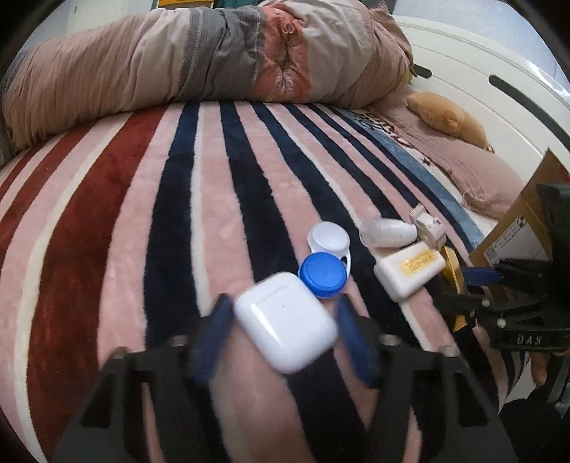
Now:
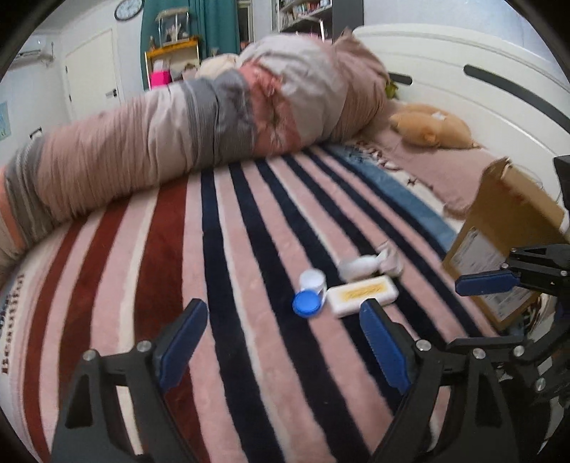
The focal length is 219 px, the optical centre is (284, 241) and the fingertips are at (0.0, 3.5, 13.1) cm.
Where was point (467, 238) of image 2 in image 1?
[513, 226]
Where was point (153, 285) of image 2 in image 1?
[80, 217]
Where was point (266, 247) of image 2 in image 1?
[254, 182]
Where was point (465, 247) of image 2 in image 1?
[508, 236]
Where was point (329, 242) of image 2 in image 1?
[344, 194]
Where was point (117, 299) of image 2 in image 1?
[35, 233]
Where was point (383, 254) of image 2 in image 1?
[426, 218]
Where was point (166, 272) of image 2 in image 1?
[103, 201]
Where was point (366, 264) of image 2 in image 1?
[400, 228]
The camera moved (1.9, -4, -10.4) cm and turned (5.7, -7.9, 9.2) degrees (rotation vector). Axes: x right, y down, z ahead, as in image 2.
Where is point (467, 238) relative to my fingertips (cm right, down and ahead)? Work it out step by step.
In image 1: (513, 226)
Lens distortion: too large to triangulate
Estimated depth: about 21.3 cm
Right of the camera: about 24.1 cm
Down from the camera: about -0.4 cm
From the fingertips = (right, down, depth) - fingertips = (24.1, -0.4, 21.3) - (0.0, 3.5, 13.1) = (24.1, -3.9, 8.2) cm
Between the fingers? no
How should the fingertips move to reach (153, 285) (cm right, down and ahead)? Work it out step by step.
In image 1: (80, 217)
Lens distortion: too large to triangulate
Estimated depth: about 25.3 cm
Right of the camera: about -17.7 cm
Down from the camera: about 6.0 cm
From the fingertips = (right, down, depth) - fingertips = (-17.7, 6.0, 25.3) - (0.0, 3.5, 13.1) = (-17.7, 2.5, 12.2) cm
Between the fingers? no
